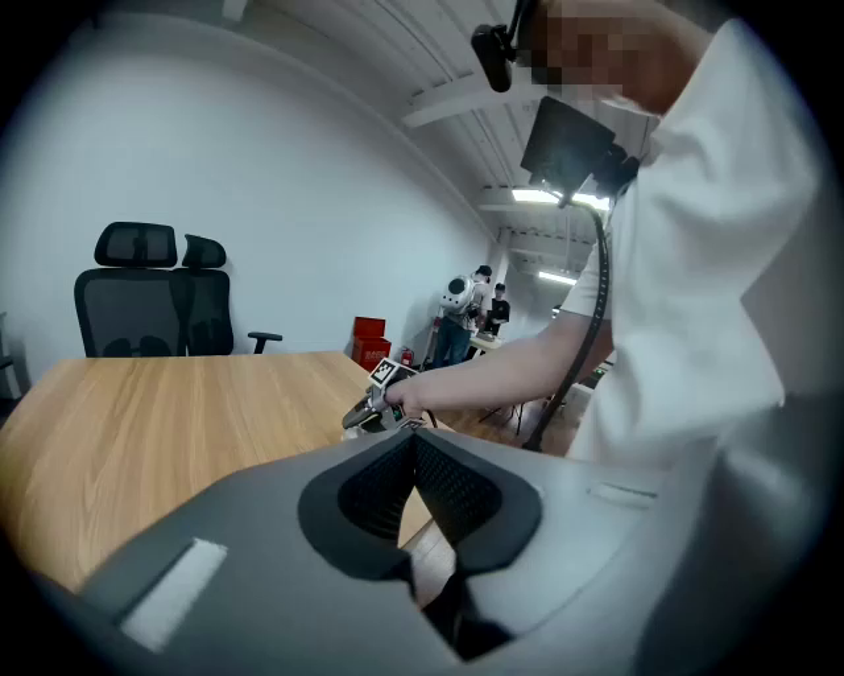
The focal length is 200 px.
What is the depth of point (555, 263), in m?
3.300
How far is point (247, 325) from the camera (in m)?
1.057
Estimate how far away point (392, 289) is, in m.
1.896
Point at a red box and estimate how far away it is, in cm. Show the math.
Location: (371, 346)
Opposite edges: (354, 343), (390, 345)
Size in the image = sqrt((390 - 354)^2 + (345 - 343)^2) = 36 px
True size: about 33.2 cm
Depth = focal length * true size / size in the image = 200 * 33.2 / 36 = 184.4 cm
